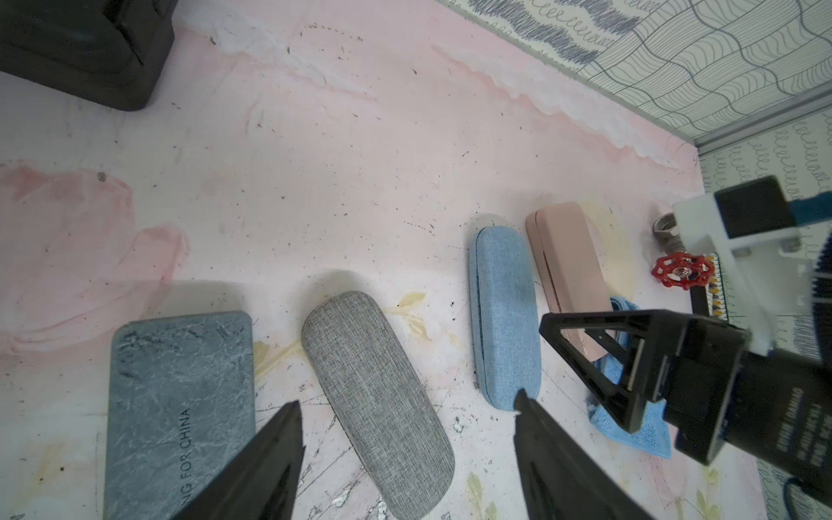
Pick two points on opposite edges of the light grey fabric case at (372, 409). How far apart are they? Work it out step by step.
Physical size: about 6.1 cm
Edges: (342, 426), (421, 383)
Apparent size = sqrt((421 - 342)^2 + (426 - 383)^2) = 90 px
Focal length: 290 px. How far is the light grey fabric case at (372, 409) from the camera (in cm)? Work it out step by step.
Depth = focal length * physical size / apparent size = 290 * 6.1 / 90 = 19.7 cm
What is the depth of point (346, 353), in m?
0.199
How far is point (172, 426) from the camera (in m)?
0.159
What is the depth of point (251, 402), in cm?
17.8
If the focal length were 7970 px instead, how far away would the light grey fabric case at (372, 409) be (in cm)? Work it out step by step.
Depth = focal length * physical size / apparent size = 7970 * 6.1 / 90 = 540.2 cm
